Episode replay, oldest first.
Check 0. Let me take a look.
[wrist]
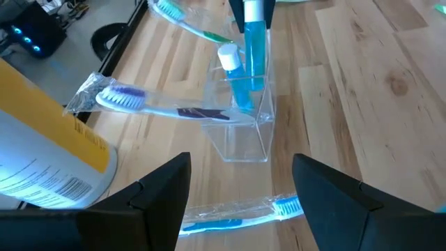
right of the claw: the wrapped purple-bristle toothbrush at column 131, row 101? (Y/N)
N.
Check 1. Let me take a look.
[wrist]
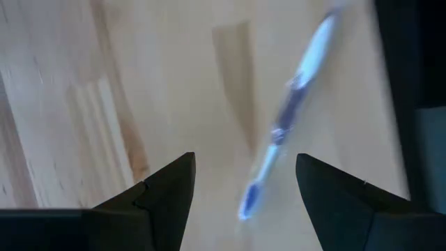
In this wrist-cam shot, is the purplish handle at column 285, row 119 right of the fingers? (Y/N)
Y.
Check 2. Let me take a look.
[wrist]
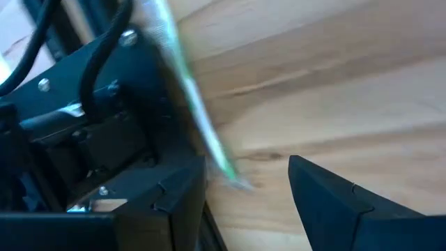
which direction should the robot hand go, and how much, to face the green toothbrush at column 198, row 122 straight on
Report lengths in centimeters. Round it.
3 to the left, 0 up
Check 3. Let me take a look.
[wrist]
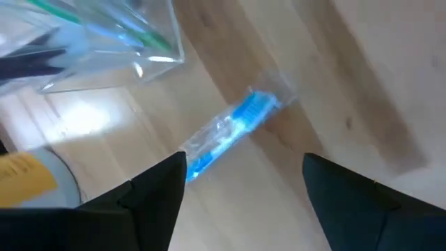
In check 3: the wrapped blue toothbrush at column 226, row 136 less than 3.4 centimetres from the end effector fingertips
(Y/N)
N.
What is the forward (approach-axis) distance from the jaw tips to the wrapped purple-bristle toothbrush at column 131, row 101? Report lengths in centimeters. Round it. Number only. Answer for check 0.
7
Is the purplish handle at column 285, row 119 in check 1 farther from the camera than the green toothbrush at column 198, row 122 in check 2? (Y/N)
Y.
